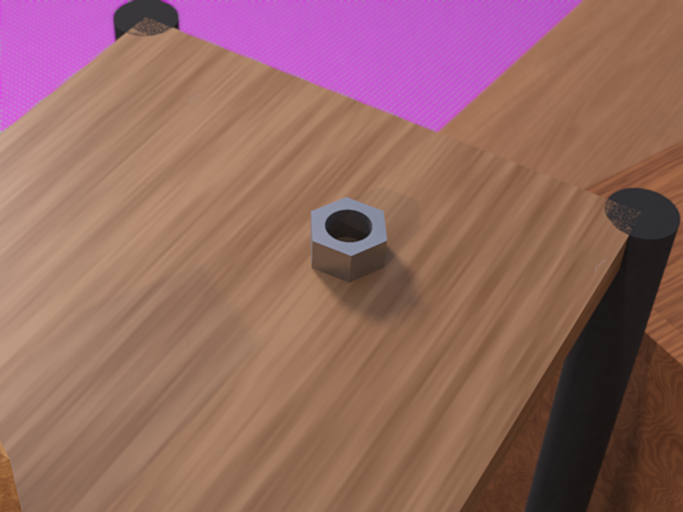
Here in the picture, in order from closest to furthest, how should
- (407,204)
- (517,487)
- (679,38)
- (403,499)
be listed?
(403,499), (407,204), (517,487), (679,38)

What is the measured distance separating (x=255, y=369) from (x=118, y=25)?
5.90 inches

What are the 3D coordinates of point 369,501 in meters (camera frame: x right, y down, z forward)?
(0.006, 0.055, 0.283)

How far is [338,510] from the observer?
281 millimetres

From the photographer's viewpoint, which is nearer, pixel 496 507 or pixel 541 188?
pixel 541 188

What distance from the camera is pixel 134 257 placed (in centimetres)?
33.3

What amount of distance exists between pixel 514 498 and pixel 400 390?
245 mm

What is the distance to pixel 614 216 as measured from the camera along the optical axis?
0.35 m

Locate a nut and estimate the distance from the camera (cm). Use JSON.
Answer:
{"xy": [348, 225], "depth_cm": 33.9}

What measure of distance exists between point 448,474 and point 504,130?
2.065 ft

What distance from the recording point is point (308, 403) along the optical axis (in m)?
0.30

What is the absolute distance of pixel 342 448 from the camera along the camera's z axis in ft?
0.96

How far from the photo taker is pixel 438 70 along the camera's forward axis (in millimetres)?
2425

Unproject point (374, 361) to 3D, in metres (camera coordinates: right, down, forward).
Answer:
(0.008, 0.026, 0.312)

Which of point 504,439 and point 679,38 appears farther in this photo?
point 679,38

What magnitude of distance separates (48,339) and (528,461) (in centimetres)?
25.6

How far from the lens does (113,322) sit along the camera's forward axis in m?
0.32

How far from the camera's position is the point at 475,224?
0.35 m
